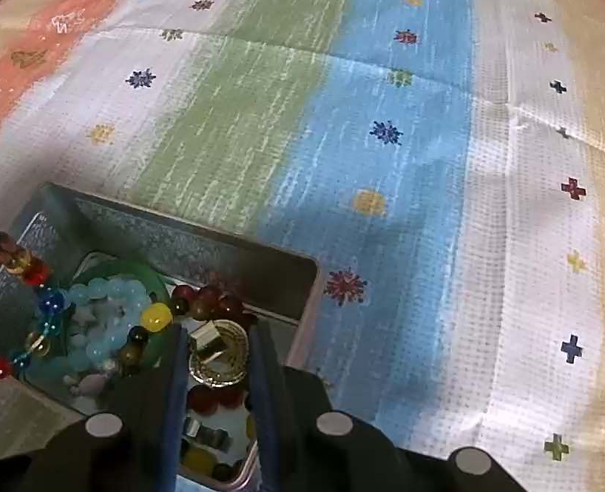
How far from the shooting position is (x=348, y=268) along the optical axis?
25.3 centimetres

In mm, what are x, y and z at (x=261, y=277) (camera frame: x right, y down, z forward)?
(-18, 14, 200)

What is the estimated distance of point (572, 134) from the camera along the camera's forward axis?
1.031 ft

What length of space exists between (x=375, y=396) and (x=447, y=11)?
35.8 cm

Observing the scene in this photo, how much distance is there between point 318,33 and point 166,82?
13.5cm

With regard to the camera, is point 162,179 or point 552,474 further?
point 162,179

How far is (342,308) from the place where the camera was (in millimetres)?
241

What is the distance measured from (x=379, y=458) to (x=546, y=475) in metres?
0.187

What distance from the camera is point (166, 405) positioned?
8.6 centimetres

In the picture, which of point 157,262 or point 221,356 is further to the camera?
point 157,262

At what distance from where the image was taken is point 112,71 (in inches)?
12.98

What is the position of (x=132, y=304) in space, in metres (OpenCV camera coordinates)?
(-0.086, 0.030, 0.218)

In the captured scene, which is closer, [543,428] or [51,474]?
[51,474]

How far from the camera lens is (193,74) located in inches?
12.96

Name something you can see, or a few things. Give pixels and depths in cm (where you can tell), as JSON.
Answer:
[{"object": "open metal tin", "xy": [296, 284], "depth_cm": 19.4}, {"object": "pale blue bead bracelet", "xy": [103, 302]}, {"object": "green bangle", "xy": [140, 273]}, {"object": "gold ring", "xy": [218, 354]}, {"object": "multicoloured bead bracelet", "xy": [0, 299]}]

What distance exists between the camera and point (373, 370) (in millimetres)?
221

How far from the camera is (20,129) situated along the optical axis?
294 millimetres

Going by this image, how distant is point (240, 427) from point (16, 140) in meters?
0.264
